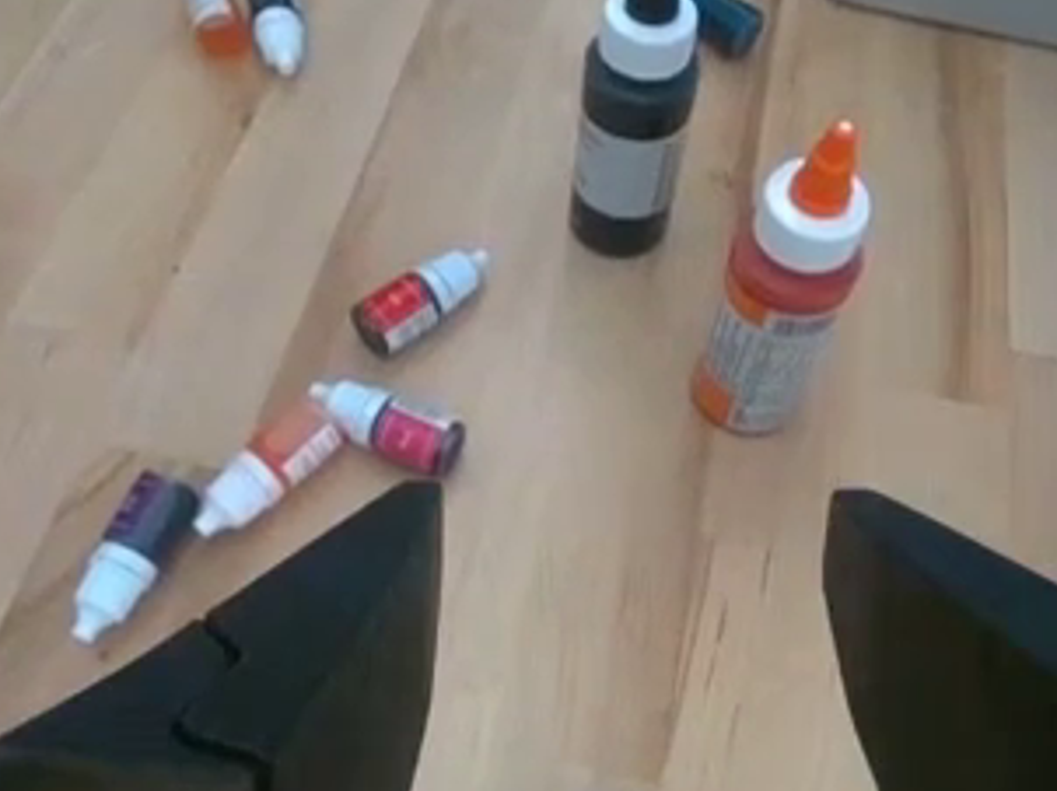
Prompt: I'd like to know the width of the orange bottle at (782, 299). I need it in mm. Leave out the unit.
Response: 34

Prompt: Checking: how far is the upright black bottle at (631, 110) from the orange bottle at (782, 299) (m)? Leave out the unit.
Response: 0.077

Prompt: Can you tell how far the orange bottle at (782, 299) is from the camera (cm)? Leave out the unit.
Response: 29.8

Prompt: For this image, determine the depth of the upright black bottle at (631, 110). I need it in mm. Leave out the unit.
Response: 335

